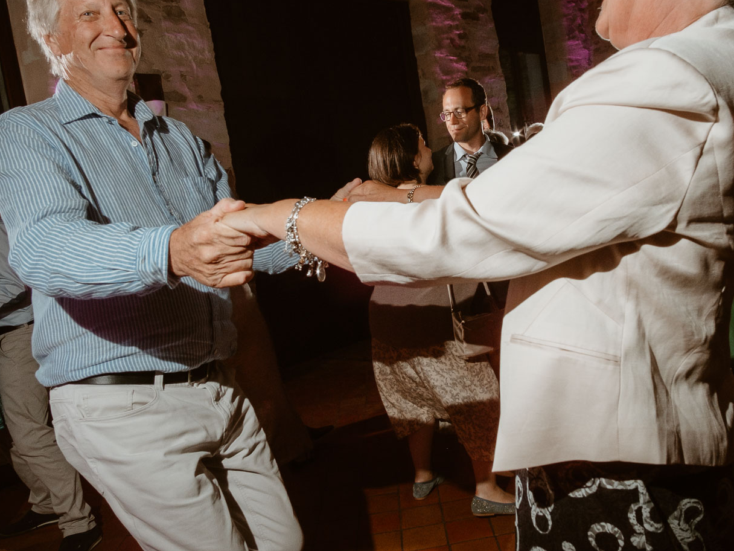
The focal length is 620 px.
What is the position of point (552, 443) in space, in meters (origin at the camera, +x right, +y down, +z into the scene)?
(0.30, 0.27, 0.96)

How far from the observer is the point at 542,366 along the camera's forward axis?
0.96 m

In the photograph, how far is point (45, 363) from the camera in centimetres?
157

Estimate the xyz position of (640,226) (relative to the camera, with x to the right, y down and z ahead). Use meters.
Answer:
(0.38, -0.07, 0.84)

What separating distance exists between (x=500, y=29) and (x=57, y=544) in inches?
312

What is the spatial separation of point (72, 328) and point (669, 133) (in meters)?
1.35

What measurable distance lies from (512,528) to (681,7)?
2.35 metres

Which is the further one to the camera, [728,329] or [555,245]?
[728,329]

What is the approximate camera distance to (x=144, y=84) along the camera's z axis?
4749mm

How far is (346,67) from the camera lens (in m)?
6.63

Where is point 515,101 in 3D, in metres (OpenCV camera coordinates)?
(2.23, -2.59, 9.13)

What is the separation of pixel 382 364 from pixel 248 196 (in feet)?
10.5

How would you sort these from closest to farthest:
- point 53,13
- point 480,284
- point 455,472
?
point 53,13
point 480,284
point 455,472

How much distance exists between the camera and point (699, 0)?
0.97m

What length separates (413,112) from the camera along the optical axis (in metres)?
7.31

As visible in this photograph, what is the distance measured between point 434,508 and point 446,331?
3.08 ft

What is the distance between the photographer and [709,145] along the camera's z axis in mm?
825

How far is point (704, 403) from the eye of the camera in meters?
1.00

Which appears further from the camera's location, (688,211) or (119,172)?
(119,172)

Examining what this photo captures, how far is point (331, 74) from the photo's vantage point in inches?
255

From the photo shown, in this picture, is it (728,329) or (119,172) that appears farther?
(119,172)

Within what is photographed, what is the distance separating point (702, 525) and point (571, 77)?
939 centimetres

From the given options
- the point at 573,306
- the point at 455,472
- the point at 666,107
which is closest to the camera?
the point at 666,107
